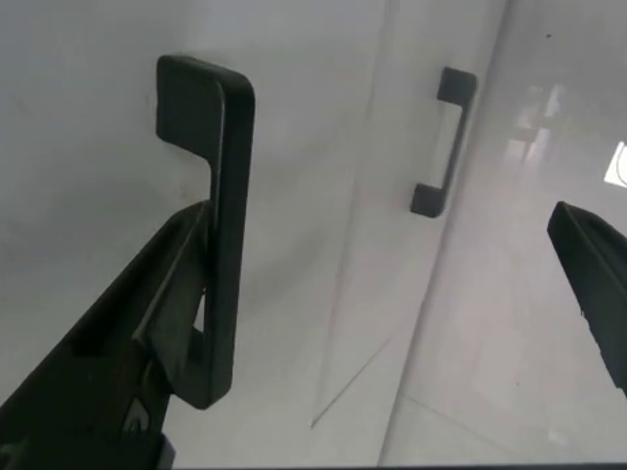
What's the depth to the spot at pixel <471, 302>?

50.4 cm

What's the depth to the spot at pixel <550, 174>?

42.3 cm

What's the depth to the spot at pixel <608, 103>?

38.2 cm

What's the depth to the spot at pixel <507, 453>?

52.6 cm

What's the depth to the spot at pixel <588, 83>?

38.7 cm

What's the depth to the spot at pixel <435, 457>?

59.1 cm

